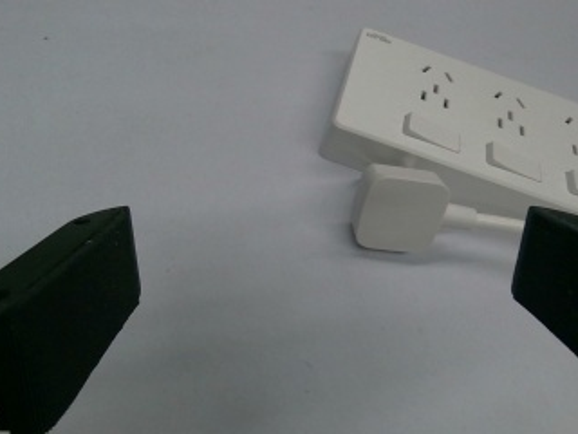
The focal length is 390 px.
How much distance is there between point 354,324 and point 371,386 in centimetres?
2.5

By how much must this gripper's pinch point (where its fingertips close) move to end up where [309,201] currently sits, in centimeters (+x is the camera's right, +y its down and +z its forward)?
(-0.3, -1.0, 8.1)

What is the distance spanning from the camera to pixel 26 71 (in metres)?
0.201

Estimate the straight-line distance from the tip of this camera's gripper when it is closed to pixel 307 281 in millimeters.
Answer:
65

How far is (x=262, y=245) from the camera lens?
6.91 inches

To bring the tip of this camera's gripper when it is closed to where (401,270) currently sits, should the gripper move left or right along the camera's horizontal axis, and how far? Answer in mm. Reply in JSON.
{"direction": "right", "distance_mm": 40}

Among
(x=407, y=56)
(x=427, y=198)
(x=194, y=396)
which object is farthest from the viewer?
(x=407, y=56)

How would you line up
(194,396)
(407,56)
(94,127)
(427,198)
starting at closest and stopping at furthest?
(194,396) < (427,198) < (94,127) < (407,56)

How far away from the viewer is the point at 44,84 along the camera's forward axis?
0.651 ft

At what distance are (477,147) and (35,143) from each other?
0.695 ft

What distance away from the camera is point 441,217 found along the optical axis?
0.168m

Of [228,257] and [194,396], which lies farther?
[228,257]

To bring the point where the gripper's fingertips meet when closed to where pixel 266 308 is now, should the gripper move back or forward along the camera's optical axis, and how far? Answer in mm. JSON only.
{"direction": "forward", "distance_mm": 51}

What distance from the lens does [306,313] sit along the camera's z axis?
0.537 ft

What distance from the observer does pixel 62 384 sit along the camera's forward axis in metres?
0.067

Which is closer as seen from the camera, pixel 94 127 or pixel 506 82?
pixel 94 127

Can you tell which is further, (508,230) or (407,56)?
(407,56)

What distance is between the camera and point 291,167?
200mm

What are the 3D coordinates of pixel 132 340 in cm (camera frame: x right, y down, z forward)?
(-5.8, 4.6, 14.7)

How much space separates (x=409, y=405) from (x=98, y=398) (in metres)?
0.115

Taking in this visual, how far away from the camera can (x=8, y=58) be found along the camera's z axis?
20.2cm

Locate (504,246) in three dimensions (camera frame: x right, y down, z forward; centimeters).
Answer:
(11.2, 1.5, 19.9)

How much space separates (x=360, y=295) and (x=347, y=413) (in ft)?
0.156

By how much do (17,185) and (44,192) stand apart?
1.1cm

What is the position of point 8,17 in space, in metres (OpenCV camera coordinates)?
(-0.153, -0.109, 0.216)

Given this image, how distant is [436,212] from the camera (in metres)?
0.167

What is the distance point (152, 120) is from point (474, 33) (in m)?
0.249
